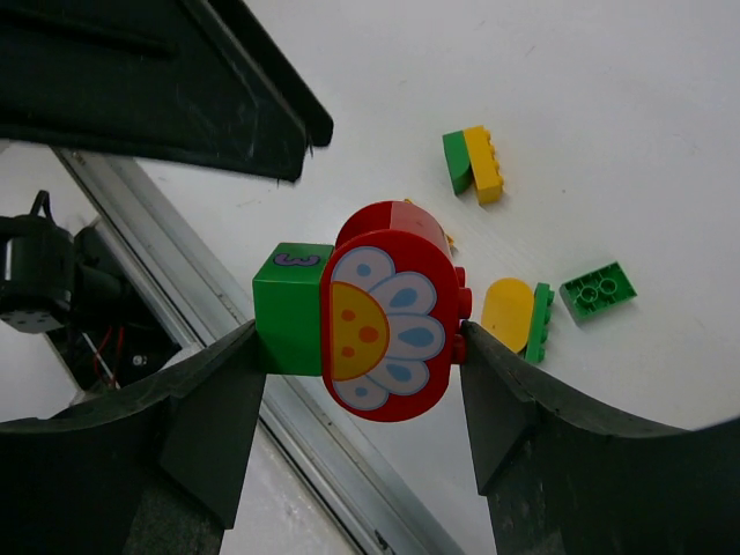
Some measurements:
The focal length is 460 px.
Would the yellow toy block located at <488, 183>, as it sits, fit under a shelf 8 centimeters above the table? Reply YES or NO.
YES.
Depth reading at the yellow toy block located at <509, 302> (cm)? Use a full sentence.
The distance between the lens and the yellow toy block located at <509, 302> is 36.4 centimeters.
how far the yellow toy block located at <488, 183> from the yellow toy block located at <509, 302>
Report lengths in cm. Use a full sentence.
The Euclidean distance from the yellow toy block located at <488, 183> to the yellow toy block located at <509, 302> measures 10.8 centimeters.
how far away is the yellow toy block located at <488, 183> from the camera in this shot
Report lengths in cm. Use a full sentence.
The yellow toy block located at <488, 183> is at a depth of 39.7 centimeters.
